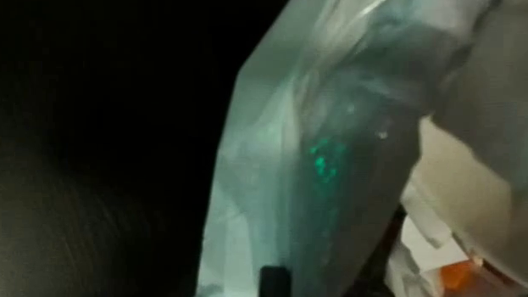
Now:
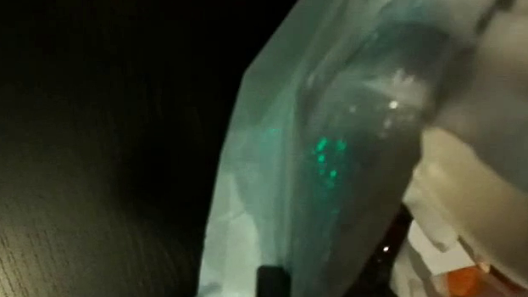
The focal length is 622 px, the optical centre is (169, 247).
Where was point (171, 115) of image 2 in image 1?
[94, 68]
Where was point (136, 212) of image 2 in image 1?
[69, 170]
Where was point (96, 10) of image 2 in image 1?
out of view
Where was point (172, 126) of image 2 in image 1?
[96, 78]
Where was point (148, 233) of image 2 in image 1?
[83, 191]
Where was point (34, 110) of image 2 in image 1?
out of view
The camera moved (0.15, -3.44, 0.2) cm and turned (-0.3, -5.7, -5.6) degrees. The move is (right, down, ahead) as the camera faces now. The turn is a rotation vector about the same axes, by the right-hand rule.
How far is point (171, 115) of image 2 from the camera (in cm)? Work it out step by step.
Same point in image 1: (94, 68)
Lens distortion: small
Without the rotation = (94, 68) rotated by (0.3, 5.7, 5.6) degrees = (174, 62)
Shift in y = 62 - 115 = -53 px
Pixels from centre = 62 - 247 = -185 px
Depth = (focal length · move down - pixels from centre · move ahead) / shift = (622 · (-3.44) - (-185) · 0.2) / (-53) = (-2139.68 - (-37)) / (-53) = -2102.68 / (-53) = 39.7 cm
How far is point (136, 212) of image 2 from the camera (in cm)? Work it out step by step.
Same point in image 1: (69, 170)
Lens distortion: small
Without the rotation = (69, 170) rotated by (0.3, 5.7, 5.6) degrees = (140, 161)
Shift in y = 161 - 212 = -51 px
Pixels from centre = 161 - 247 = -86 px
Depth = (focal length · move down - pixels from centre · move ahead) / shift = (622 · (-3.44) - (-86) · 0.2) / (-51) = (-2139.68 - (-17.2)) / (-51) = -2122.48 / (-51) = 41.6 cm
